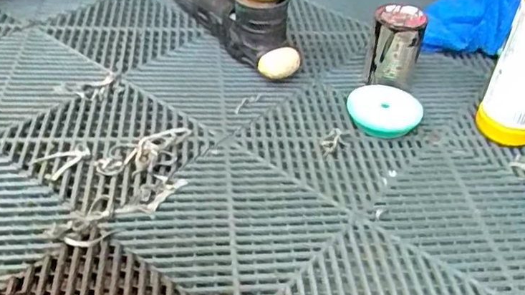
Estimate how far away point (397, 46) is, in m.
0.765
